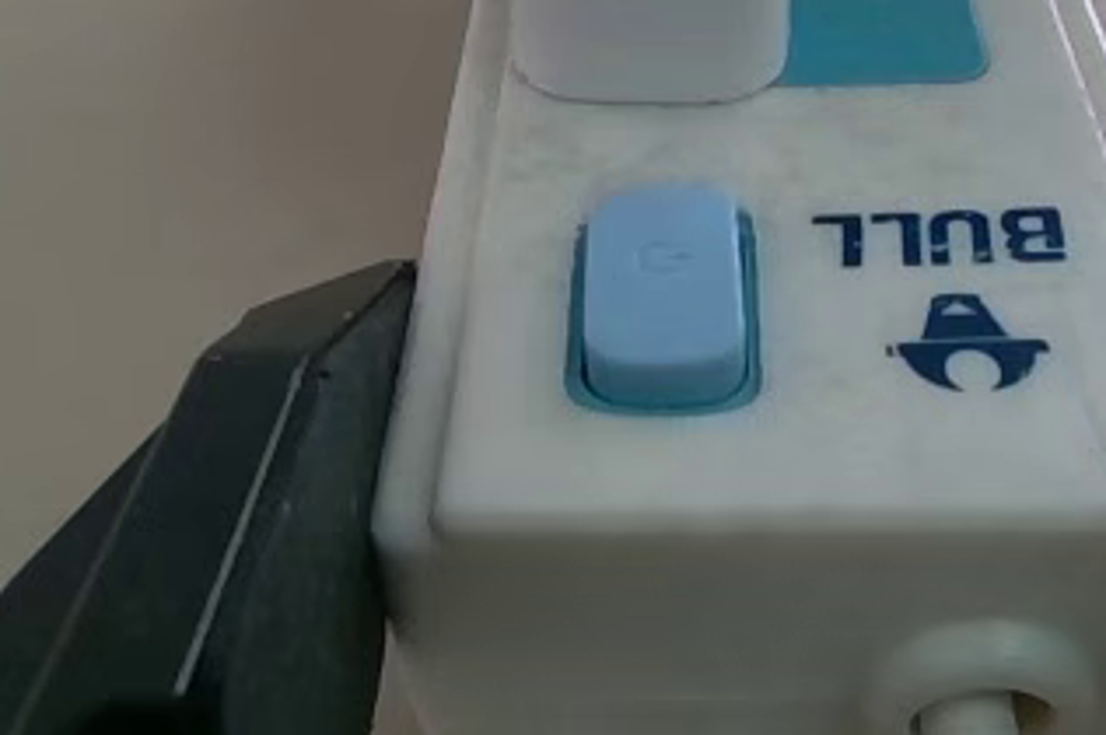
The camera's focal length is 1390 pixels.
**If the power strip is struck on the side facing away from the switch, which way does it get knocked from the camera's view, right or left?**
left

**Measured horizontally, which side edge of the photo is a shorter distance from the power strip: left or right?**
right

